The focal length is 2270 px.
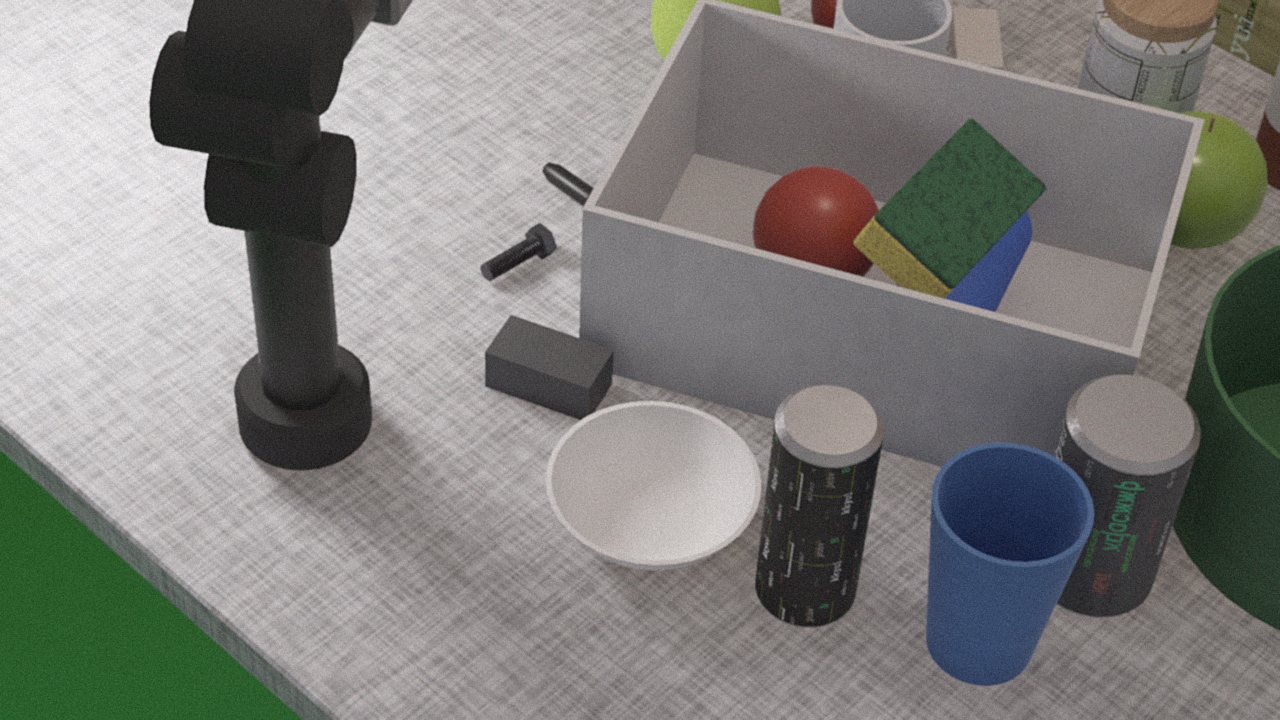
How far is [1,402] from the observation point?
1.26 metres

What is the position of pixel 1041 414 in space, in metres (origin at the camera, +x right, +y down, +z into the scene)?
(0.212, 0.029, 1.199)

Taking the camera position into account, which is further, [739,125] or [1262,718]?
[739,125]

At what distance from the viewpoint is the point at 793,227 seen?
128.8 cm

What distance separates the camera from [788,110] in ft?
4.50

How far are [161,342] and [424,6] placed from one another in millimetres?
344

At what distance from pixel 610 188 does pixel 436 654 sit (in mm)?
271

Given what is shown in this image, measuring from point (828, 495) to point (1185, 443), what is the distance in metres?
0.18

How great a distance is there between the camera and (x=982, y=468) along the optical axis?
1122mm

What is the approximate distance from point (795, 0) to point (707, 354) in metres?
0.38

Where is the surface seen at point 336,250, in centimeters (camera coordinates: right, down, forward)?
(-18.1, -6.5, 135.3)

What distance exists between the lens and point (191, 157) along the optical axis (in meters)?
1.41

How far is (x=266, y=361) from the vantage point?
119.7 cm

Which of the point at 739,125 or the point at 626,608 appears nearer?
the point at 626,608

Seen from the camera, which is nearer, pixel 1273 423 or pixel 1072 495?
pixel 1072 495

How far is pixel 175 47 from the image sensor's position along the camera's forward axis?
1.07 m

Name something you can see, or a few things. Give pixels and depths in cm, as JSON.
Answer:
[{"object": "bowl", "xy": [653, 484], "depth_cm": 123.0}, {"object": "can", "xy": [817, 504], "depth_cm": 109.7}]

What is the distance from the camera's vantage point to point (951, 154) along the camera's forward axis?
4.068ft
